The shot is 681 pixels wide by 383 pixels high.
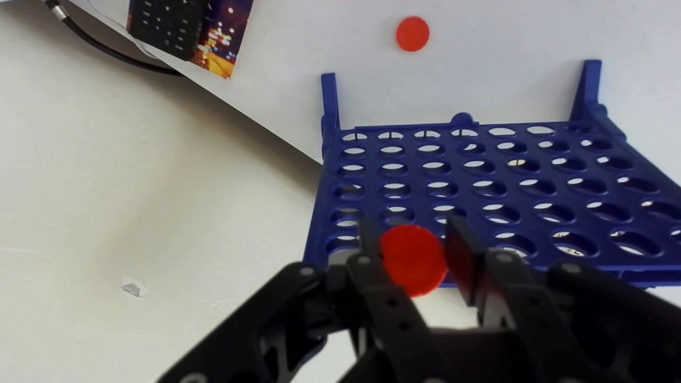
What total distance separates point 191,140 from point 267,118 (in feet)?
0.27

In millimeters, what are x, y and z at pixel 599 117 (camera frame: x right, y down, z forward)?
(228, -69, 349)

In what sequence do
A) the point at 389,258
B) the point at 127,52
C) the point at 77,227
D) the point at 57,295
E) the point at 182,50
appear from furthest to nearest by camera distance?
the point at 127,52
the point at 182,50
the point at 77,227
the point at 57,295
the point at 389,258

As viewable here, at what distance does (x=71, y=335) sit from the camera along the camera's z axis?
268mm

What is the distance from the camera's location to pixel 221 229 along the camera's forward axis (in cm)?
37.4

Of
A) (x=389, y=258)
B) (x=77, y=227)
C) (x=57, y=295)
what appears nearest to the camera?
(x=389, y=258)

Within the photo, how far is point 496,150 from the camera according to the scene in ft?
1.06

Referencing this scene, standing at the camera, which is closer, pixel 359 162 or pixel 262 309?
pixel 262 309

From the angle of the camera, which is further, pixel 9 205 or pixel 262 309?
pixel 9 205

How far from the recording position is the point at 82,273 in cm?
29.2

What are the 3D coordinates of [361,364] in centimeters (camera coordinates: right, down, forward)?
(0.4, 3.8, 8.7)

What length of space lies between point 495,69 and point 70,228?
0.40m

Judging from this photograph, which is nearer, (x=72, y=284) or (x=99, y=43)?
(x=72, y=284)

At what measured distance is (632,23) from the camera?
1.175 feet

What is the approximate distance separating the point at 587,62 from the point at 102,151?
460mm

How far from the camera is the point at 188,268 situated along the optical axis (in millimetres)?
337

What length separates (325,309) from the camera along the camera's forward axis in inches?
4.65

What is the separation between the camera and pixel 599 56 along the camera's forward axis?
375mm

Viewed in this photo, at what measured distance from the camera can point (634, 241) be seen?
23.5 centimetres

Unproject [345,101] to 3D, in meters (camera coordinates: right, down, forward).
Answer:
(0.002, -0.099, 0.416)

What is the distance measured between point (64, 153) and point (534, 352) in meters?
0.38

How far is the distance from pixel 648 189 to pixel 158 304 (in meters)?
0.37

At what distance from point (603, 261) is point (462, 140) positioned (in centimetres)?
15.6
